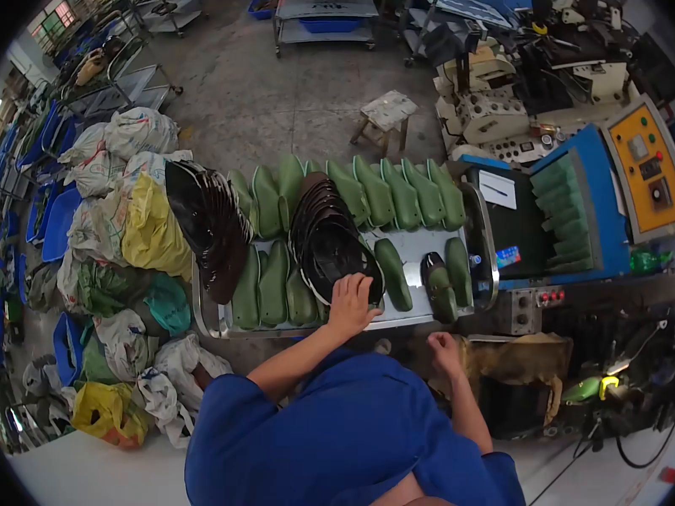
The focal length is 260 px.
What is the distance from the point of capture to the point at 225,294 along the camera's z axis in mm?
668

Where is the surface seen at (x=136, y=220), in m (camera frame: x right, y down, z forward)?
(-0.937, -0.151, 0.930)

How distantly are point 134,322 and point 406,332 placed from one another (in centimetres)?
186.6

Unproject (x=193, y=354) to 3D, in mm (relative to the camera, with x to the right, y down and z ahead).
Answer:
(-802, 553, 1193)

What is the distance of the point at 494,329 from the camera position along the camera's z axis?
1.018 metres

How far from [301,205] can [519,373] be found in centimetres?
102.7

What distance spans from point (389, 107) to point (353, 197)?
0.958 meters

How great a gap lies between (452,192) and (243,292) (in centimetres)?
72.1

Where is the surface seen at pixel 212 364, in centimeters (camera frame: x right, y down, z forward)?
(-71.1, 61.8, 124.1)

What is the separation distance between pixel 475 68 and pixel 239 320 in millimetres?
1641

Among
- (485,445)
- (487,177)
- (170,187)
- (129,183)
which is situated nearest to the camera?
(485,445)

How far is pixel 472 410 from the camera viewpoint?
1.489 feet

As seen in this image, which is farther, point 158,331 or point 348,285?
point 158,331

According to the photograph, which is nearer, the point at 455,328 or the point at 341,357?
the point at 341,357

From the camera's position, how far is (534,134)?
1045mm

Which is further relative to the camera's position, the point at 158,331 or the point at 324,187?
the point at 158,331

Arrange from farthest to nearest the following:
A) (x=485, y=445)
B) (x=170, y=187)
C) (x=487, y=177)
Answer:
(x=487, y=177)
(x=170, y=187)
(x=485, y=445)

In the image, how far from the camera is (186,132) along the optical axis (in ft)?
5.691

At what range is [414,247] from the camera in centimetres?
87.6

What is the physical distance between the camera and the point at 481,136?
4.019 feet

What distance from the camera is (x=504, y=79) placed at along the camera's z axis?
3.413 feet

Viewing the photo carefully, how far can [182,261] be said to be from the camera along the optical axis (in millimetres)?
1341

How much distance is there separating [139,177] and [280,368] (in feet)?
3.876
